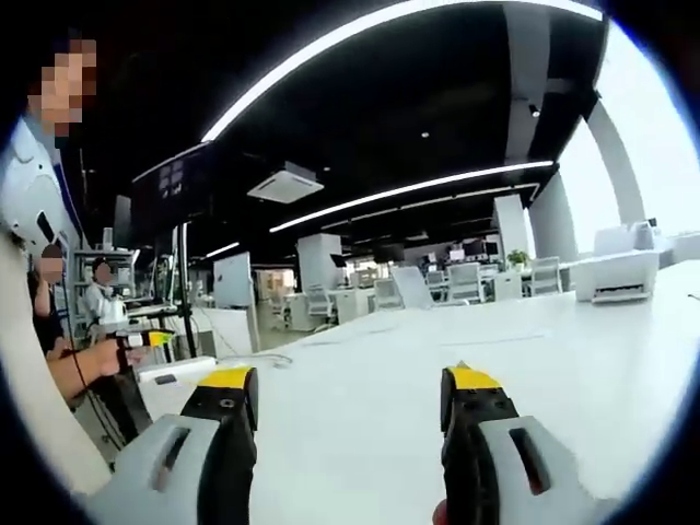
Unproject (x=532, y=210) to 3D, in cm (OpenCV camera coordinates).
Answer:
(474.2, -142.8, 446.8)

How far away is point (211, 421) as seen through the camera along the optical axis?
0.06 meters

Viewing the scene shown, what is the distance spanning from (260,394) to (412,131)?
10.284 ft

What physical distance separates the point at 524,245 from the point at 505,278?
2.73 meters

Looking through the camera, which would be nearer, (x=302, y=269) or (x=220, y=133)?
(x=220, y=133)

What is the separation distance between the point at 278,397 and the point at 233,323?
1846 millimetres

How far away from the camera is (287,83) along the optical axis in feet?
5.33

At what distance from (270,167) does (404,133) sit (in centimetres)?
192.4

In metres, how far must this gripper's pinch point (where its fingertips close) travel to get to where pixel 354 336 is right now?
0.65

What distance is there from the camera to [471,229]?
4980 mm

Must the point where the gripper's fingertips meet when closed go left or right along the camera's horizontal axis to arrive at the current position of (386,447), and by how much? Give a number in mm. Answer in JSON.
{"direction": "right", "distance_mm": 29}

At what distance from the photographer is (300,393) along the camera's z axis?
34.9 centimetres

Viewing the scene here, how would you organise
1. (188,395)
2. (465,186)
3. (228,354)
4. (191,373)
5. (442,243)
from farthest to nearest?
(442,243)
(465,186)
(228,354)
(191,373)
(188,395)

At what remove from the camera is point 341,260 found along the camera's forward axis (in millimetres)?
4885

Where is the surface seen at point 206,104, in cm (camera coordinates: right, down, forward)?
(-146.5, -165.3, 158.5)

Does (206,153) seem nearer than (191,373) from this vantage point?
No

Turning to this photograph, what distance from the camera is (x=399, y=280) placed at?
1543mm

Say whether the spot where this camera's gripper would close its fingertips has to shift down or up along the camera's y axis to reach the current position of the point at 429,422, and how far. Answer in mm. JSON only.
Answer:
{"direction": "down", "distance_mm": 138}

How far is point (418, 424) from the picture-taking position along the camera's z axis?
0.22 meters

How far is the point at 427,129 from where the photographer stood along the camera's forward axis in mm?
2491

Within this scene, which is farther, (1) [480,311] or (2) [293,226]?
(2) [293,226]

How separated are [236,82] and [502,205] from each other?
18.520 ft

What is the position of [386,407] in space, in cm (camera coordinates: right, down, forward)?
(5.4, 20.3, 28.2)

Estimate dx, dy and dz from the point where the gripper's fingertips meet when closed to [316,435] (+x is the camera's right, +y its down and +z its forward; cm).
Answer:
(-5.1, 15.1, 9.4)

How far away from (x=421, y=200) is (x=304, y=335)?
11.941 ft

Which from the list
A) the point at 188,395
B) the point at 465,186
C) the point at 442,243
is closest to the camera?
the point at 188,395

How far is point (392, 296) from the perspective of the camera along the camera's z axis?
12.040 ft
